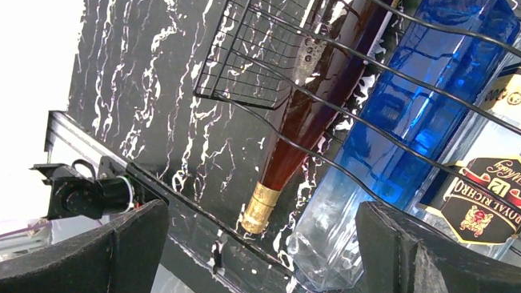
If the centre marker had to be moved to sit on the dark bottle at (344, 17), should the marker go right or left?
[A] left
[B] right
Answer:
[B]
Looking through the camera, which side of the dark bottle at (344, 17) does the faceted blue bottle at (450, 61) not sit on, right or left?
[A] right
[B] left
Answer:
[B]
If fog creeps into the image from the bottom edge, which of the faceted blue bottle at (450, 61) or the dark bottle at (344, 17) is swallowed first?
[A] the dark bottle
[B] the faceted blue bottle
Answer:
[B]
